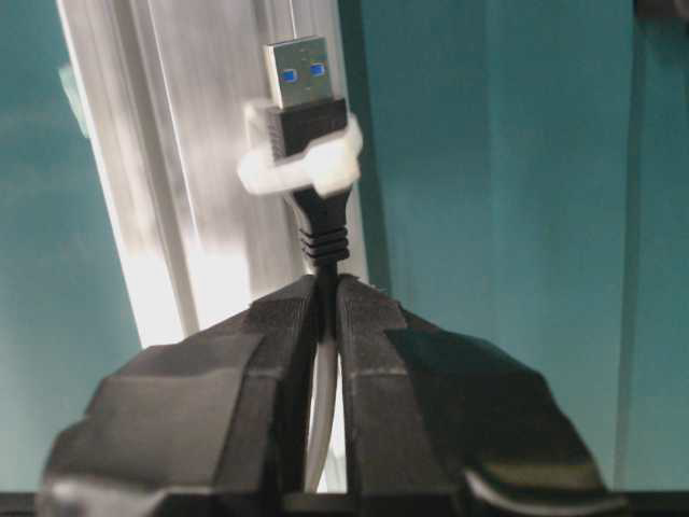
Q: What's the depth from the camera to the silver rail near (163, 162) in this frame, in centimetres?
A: Roughly 16.3 centimetres.
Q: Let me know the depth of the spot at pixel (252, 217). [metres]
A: Roughly 0.174 metres.
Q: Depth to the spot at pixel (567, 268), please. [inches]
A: Roughly 8.6 inches.
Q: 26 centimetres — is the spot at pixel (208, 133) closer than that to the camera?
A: Yes.
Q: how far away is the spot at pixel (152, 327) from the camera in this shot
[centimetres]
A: Roughly 17.6 centimetres.
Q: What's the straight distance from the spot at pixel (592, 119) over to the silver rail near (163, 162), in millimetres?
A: Roughly 123 millimetres.
